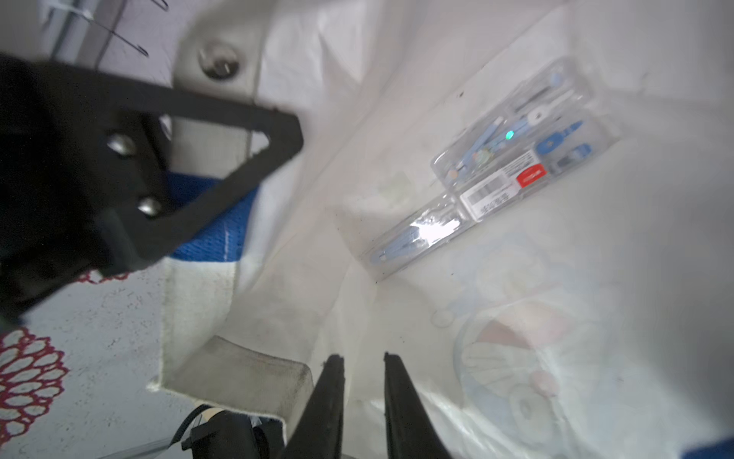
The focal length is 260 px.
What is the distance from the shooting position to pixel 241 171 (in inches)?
4.23

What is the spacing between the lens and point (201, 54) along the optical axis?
0.095m

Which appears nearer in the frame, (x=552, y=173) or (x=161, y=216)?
(x=161, y=216)

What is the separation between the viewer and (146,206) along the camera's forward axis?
9.4 centimetres

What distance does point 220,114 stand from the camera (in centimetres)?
9.9

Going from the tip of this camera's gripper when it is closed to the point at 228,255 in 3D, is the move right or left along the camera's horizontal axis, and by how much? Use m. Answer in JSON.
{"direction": "left", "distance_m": 0.064}

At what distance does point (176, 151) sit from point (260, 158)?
33 millimetres

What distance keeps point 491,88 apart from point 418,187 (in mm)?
112

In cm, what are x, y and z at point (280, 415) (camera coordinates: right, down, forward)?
(-4.1, 8.7, 12.6)

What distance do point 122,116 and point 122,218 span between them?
0.110 ft

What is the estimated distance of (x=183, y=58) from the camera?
9.5 cm

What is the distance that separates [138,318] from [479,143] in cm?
64.0

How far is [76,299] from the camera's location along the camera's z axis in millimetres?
425

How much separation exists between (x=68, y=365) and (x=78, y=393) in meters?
0.065

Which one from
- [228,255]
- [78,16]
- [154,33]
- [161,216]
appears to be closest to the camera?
[161,216]

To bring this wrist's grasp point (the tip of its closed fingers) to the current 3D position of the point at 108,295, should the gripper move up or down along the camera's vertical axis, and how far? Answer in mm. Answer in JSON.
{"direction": "down", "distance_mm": 63}

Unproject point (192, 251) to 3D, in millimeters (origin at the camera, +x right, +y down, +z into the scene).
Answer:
(-76, 10, 113)

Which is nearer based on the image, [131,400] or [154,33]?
[154,33]

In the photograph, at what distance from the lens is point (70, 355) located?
0.437m

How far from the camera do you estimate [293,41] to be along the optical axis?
3.93 inches

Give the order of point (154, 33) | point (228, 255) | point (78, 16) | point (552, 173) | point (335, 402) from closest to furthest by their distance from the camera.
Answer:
point (335, 402) < point (228, 255) < point (552, 173) < point (78, 16) < point (154, 33)

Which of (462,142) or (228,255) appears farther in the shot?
(462,142)

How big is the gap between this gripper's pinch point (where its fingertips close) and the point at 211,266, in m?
0.082

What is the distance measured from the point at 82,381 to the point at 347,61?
27.25 inches

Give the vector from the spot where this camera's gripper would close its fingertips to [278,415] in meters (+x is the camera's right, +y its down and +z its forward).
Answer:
(-0.043, 0.036, 0.031)

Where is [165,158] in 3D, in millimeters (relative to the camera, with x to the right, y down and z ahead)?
(-80, -25, 104)

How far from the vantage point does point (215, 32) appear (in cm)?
9.4
